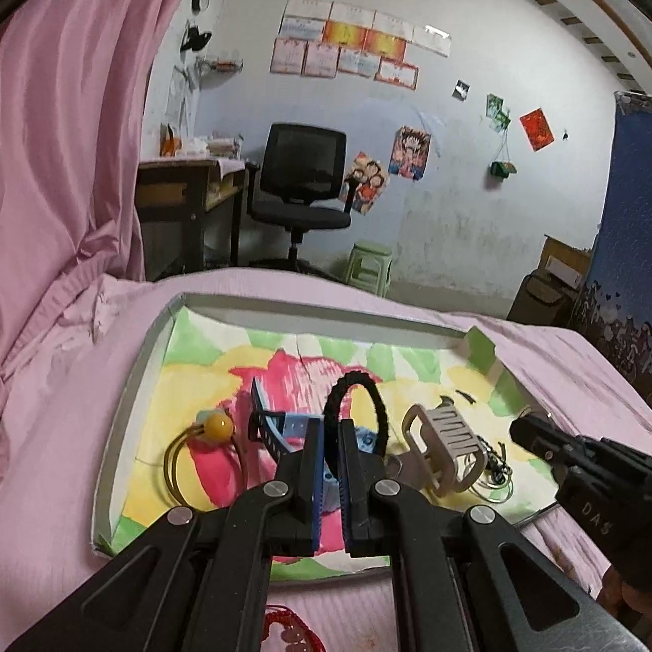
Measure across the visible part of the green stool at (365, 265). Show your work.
True size ~ 26.6 cm
Edges: (348, 259), (390, 274)
Apparent size = sqrt((390 - 348)**2 + (274 - 259)**2) = 45 px
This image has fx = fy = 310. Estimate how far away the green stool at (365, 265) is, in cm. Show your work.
Depth = focal length * true size / apparent size = 310 * 26.6 / 45 = 183.2 cm
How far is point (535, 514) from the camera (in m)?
0.160
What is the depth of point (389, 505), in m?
0.068
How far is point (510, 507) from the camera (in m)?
0.174
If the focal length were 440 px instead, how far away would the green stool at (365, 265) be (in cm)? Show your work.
Depth = focal length * true size / apparent size = 440 * 26.6 / 45 = 260.1 cm
